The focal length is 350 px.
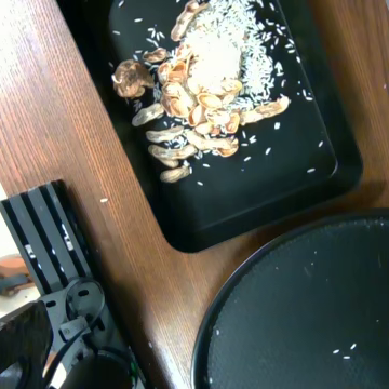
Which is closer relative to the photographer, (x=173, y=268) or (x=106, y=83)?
(x=106, y=83)

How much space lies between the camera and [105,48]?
1.098 feet

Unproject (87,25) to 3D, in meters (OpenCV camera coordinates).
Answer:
(-0.098, -0.157, 0.333)

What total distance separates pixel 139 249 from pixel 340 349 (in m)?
0.24

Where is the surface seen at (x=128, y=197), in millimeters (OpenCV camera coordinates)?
(-66, 3, 359)

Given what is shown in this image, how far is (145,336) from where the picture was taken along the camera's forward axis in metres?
0.38

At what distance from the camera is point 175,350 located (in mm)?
382

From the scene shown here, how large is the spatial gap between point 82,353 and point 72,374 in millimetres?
32

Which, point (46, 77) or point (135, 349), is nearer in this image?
point (46, 77)

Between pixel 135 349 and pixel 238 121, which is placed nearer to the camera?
pixel 238 121

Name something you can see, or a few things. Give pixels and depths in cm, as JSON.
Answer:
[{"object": "large round black tray", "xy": [331, 271], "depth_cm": 34.8}, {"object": "shallow black rectangular tray", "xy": [239, 203], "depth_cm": 34.9}, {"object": "food scraps", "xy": [202, 87], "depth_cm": 32.7}]

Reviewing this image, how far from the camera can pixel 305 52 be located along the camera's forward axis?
12.36 inches

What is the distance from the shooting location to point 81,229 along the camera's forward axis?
367 mm

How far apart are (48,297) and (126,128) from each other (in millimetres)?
182

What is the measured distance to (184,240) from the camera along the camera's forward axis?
34.6 cm

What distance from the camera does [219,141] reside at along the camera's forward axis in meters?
0.34

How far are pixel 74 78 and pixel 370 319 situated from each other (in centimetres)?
38.4

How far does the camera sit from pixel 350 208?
33.9 centimetres
